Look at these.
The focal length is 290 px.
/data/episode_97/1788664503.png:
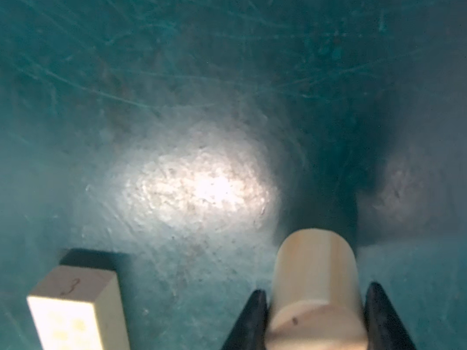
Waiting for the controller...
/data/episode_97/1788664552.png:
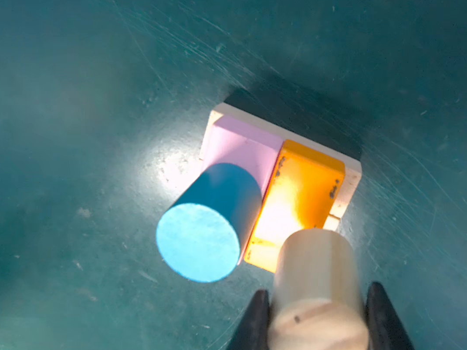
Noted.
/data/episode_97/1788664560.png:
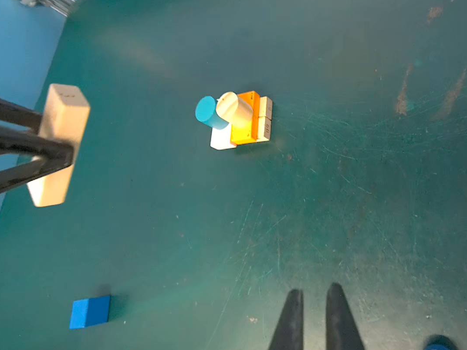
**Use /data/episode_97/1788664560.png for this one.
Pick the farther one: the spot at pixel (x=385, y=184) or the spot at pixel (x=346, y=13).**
Probably the spot at pixel (x=346, y=13).

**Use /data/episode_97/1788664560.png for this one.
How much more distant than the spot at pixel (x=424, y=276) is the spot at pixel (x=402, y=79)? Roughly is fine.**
Close to 4 cm.

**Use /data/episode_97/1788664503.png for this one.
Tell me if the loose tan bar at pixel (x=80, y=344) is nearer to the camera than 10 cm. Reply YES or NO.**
NO

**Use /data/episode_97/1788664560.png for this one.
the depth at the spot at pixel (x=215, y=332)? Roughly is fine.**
Around 35 cm.

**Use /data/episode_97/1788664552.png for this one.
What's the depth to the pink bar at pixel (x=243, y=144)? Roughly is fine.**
It's roughly 12 cm from the lens.

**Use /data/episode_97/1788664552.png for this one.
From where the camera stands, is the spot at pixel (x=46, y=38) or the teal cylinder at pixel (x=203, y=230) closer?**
The teal cylinder at pixel (x=203, y=230) is closer to the camera.

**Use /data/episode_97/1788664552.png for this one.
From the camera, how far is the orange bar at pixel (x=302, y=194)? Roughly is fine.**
It's roughly 12 cm from the lens.

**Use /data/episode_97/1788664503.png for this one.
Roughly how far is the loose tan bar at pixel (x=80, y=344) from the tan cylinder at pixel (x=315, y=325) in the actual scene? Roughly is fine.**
About 10 cm.

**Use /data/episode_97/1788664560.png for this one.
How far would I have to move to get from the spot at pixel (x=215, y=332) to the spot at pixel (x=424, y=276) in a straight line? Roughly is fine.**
It's about 23 cm.

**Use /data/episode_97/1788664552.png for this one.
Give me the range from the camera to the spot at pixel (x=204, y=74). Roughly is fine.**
It's 14 cm away.

